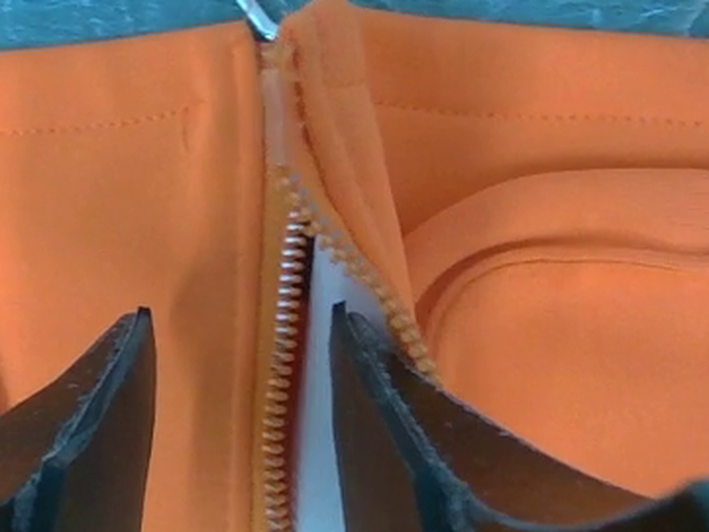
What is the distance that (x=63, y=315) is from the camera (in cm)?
16.3

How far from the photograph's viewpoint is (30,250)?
16.2 centimetres

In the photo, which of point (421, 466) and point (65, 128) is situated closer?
point (421, 466)

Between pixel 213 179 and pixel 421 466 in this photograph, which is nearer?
pixel 421 466

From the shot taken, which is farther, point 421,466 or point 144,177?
point 144,177

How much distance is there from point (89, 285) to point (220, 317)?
2.7 centimetres

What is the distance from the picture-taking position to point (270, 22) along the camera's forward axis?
16.4 centimetres

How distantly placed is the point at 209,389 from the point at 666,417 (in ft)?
0.29

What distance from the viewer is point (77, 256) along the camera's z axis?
16.3 cm

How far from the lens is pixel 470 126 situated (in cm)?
16.6

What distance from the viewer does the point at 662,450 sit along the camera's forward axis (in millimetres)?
173

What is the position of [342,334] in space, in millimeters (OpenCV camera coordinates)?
(-2, 11, 135)

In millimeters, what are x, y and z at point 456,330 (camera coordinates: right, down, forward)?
(19, 12, 167)

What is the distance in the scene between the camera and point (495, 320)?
16.7cm

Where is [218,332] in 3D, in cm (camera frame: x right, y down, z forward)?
(-2.7, 1.3, 16.4)

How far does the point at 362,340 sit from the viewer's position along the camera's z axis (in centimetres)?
12.7

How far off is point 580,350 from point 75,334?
0.10m

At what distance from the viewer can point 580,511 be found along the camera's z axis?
7.0 centimetres

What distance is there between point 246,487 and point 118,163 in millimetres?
69
